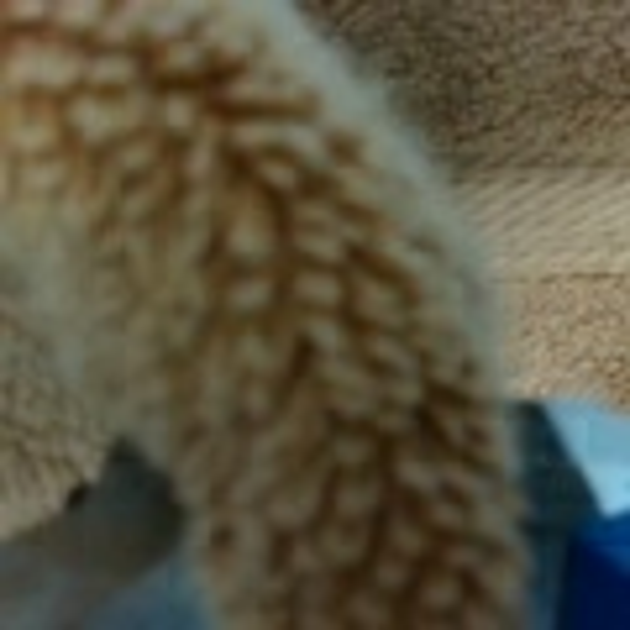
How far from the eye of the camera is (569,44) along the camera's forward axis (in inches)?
5.59

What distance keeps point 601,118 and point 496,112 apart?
2.0 centimetres

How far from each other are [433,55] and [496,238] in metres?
0.04

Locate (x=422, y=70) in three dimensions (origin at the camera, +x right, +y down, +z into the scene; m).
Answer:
(0.014, -0.047, 0.139)

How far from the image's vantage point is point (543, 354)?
0.16 m

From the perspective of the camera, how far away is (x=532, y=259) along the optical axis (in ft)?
0.51

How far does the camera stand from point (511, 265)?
0.507 ft

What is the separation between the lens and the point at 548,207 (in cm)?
15.2

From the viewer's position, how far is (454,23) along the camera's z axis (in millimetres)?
137

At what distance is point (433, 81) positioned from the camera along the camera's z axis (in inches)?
5.52

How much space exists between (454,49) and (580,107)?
0.03m

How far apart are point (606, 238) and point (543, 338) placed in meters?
0.02

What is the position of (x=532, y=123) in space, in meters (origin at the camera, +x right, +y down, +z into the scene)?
(0.035, -0.039, 0.146)

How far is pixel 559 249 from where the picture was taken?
0.15 m

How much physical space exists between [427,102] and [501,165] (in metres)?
0.02

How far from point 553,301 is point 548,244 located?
1.2 cm

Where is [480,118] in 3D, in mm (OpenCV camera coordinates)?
(25, -40, 144)

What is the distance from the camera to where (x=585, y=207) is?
6.02 inches
